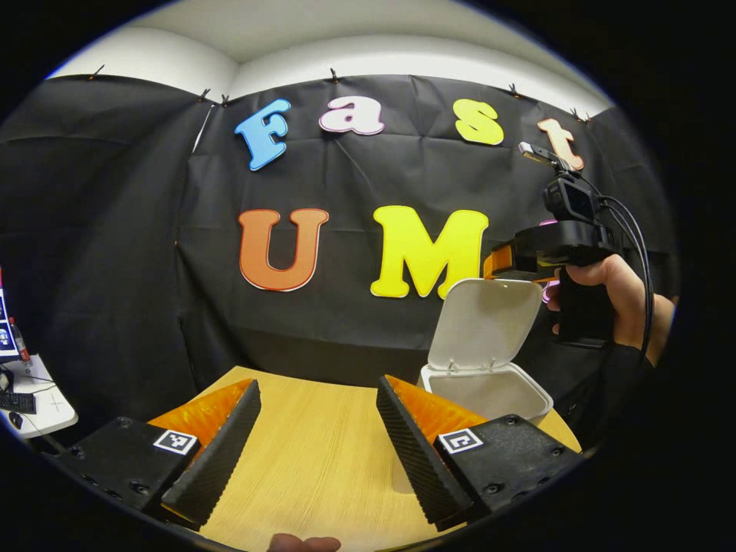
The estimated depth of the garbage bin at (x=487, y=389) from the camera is 0.381 metres.
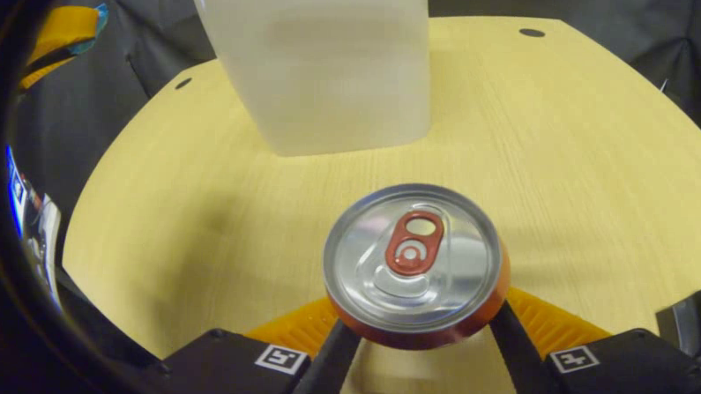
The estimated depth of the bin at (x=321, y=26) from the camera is 0.166 metres.
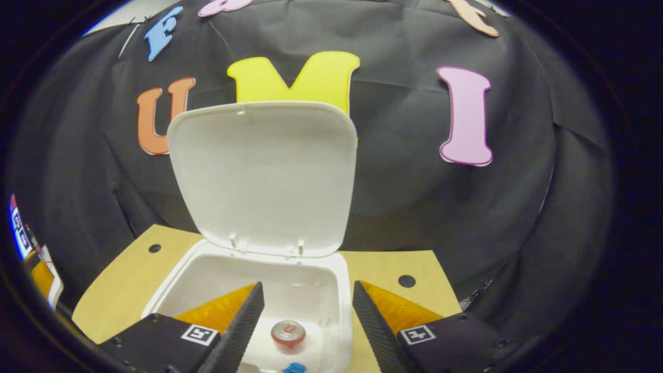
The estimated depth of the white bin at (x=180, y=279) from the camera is 0.152 metres.
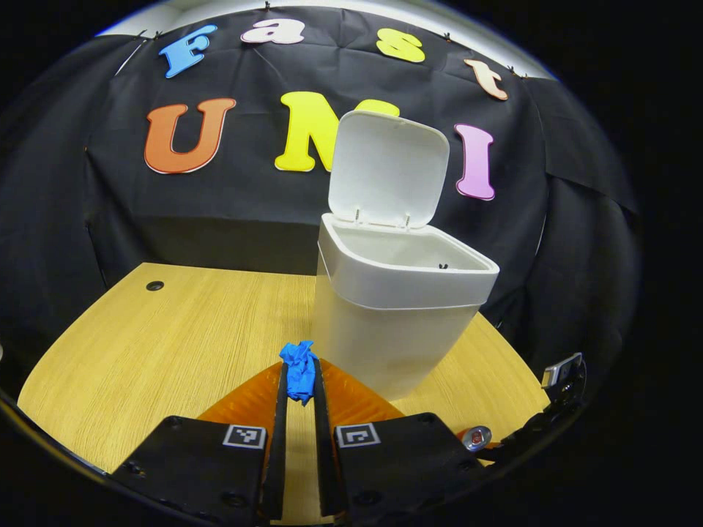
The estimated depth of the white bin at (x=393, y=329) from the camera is 0.213 metres.
